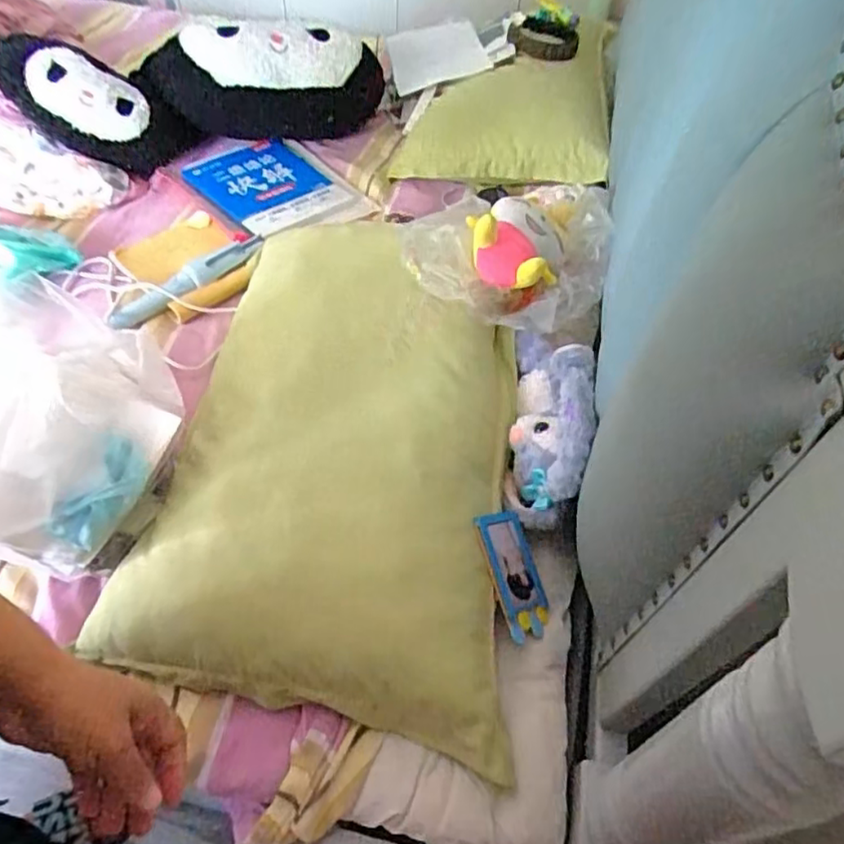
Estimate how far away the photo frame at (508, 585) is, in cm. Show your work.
Edge pixels: (493, 513), (535, 638)
Actual size ≈ 13.5 cm
Size in pixels = √((535 − 493)² + (638 − 513)²) = 132 px
Focal length ≈ 630 px
Distance from the camera = focal length × actual size / size in pixels = 630 × 13.5 / 132 = 64.4 cm
